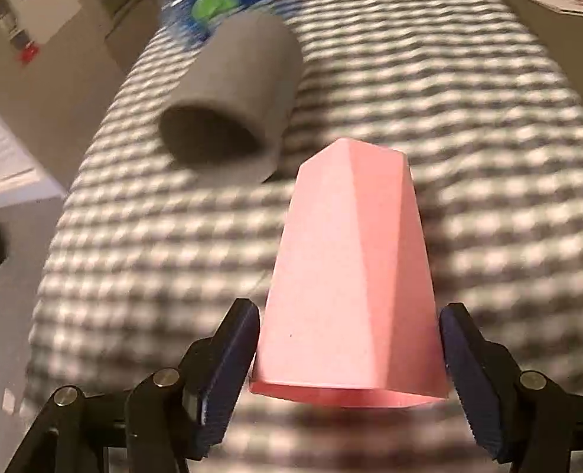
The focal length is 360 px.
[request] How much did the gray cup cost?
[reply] The photo can't tell us what the gray cup cost.
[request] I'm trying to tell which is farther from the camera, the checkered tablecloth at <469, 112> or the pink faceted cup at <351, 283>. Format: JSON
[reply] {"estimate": "checkered tablecloth"}
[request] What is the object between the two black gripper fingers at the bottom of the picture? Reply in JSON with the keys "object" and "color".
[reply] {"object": "faceted cup", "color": "pink"}
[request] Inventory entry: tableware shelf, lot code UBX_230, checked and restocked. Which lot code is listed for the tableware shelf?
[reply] UBX_230
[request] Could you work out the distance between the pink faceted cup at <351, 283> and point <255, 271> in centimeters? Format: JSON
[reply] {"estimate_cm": 9.1}
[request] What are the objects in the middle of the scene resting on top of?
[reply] a checkered cloth
